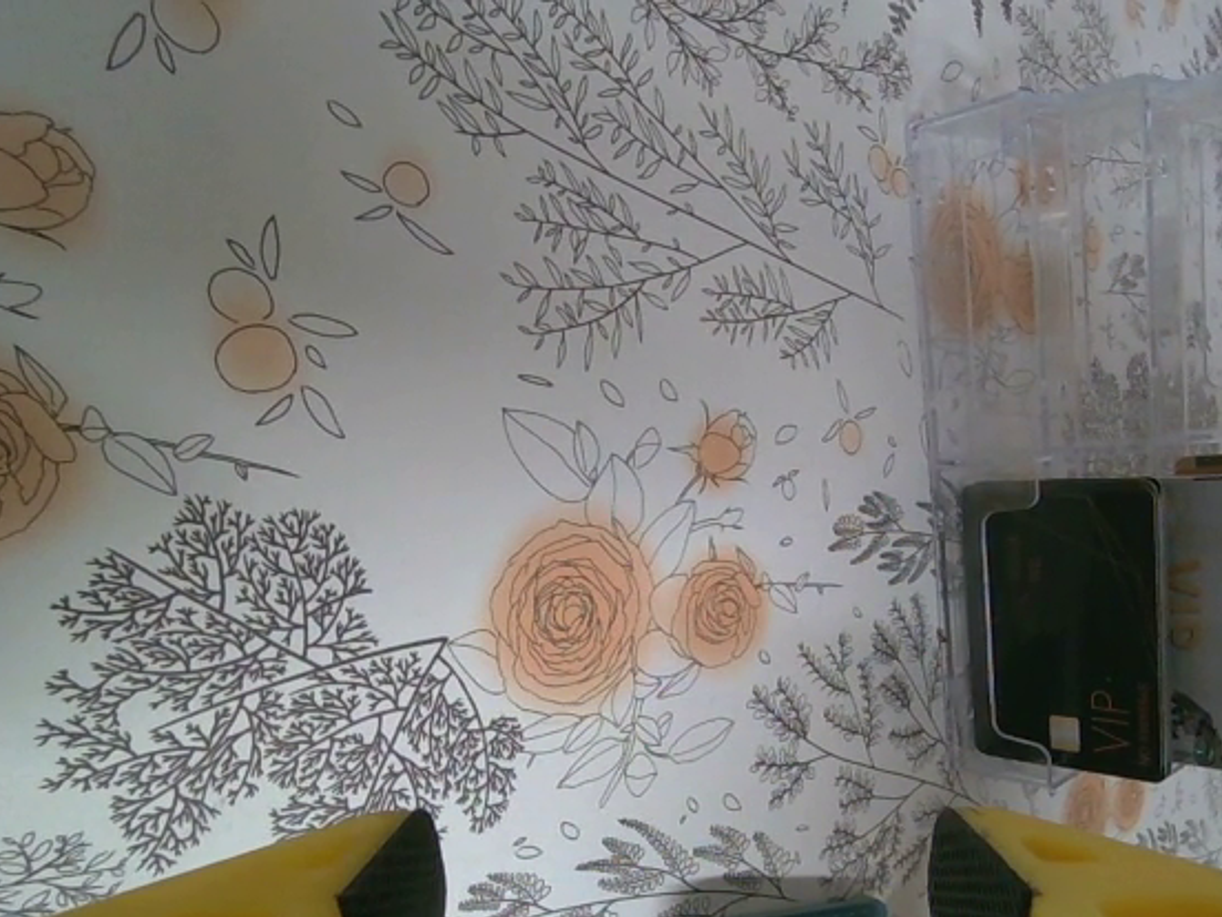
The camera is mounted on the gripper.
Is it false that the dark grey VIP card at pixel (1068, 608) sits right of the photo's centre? no
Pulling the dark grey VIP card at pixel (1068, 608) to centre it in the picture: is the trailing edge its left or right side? right
